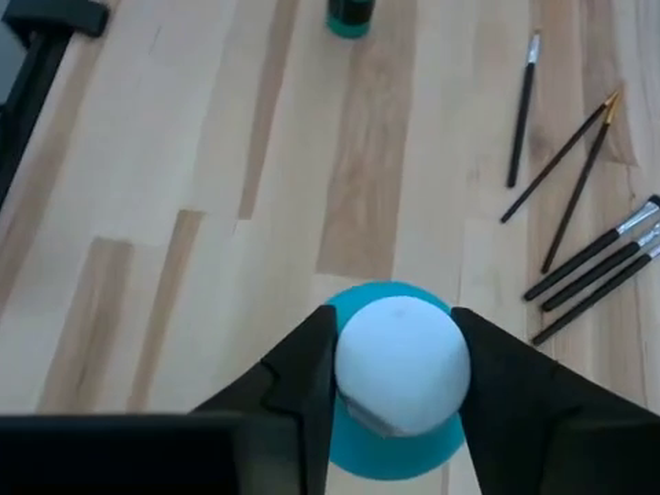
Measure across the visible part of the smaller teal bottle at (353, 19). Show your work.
Physical span ~ 3.0 cm
Endpoints: (327, 19), (370, 19)
Apparent span = 370 - 327 = 43 px
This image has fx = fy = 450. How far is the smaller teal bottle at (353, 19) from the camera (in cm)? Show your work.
Distance from the camera = focal length * physical span / apparent span = 450 * 3.0 / 43 = 31.4 cm
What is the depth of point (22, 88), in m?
0.283
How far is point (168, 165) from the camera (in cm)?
28.0
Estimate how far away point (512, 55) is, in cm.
34.0
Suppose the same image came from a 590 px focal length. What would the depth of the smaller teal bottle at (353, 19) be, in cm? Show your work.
Distance from the camera = focal length * physical span / apparent span = 590 * 3.0 / 43 = 41.2 cm
